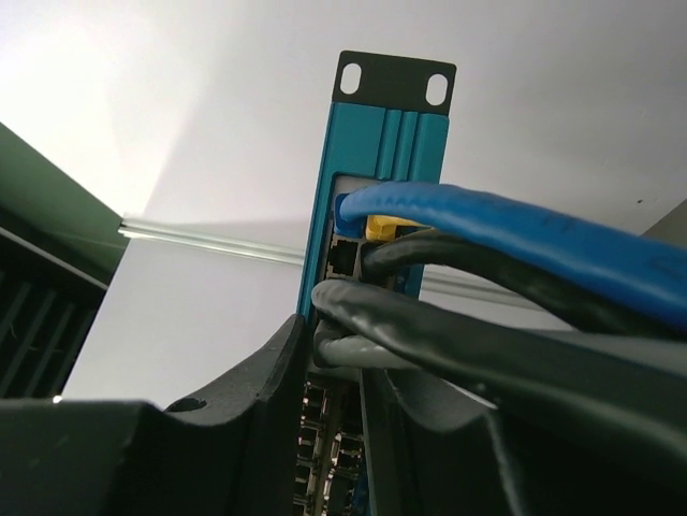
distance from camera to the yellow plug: 0.133 metres.
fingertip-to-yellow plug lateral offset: 0.015 metres right.
